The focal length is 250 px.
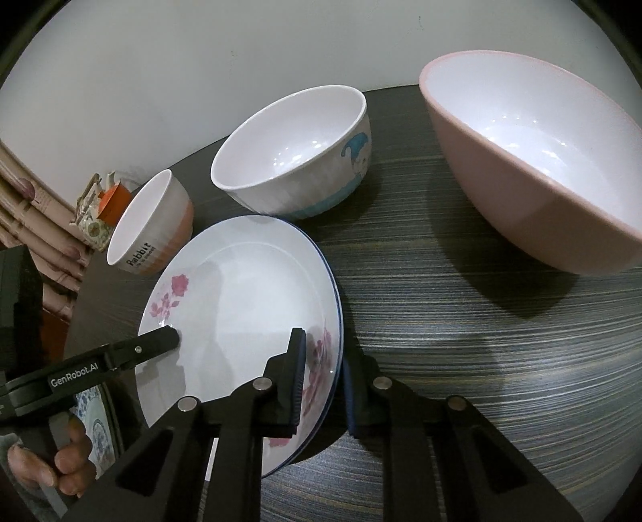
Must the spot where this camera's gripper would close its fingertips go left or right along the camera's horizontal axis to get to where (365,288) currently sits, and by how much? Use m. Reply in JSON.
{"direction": "right", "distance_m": 0.022}

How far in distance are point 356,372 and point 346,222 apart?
10.3cm

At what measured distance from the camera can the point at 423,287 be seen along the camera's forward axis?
124mm

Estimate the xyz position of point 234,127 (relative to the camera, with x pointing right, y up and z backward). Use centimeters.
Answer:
(-13.5, 22.3, -31.2)

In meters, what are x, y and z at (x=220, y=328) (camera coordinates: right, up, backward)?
(-0.070, -0.037, -0.156)

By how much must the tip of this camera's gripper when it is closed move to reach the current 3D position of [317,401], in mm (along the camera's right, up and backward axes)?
(-3, -21, 28)

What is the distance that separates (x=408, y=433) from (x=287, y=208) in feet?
0.407

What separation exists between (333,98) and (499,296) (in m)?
0.167

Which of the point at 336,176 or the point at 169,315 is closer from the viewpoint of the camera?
the point at 336,176

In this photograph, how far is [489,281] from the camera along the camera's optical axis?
110mm

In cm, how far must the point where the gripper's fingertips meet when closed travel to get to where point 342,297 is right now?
2.7

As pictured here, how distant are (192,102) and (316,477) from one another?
1.451 ft

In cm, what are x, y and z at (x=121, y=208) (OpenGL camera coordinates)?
(-36.8, 12.0, -32.9)

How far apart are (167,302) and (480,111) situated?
25.7cm

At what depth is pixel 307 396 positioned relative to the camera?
11.0 centimetres

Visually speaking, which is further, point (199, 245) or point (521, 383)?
point (199, 245)

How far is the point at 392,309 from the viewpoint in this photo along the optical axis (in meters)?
0.125

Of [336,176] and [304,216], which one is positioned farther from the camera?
[304,216]

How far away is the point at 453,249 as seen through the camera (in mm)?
126

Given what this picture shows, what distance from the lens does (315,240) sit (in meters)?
0.164

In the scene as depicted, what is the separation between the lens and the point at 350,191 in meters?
0.147

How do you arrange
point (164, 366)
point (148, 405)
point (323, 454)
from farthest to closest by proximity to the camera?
point (164, 366)
point (148, 405)
point (323, 454)

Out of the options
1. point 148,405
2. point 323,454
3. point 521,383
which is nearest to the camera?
point 521,383

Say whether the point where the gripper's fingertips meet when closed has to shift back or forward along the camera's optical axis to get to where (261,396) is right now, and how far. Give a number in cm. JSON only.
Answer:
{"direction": "back", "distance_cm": 5.7}

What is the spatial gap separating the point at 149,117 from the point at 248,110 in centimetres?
19.3

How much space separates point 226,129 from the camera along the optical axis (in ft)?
1.035

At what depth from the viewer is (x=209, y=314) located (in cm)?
16.3
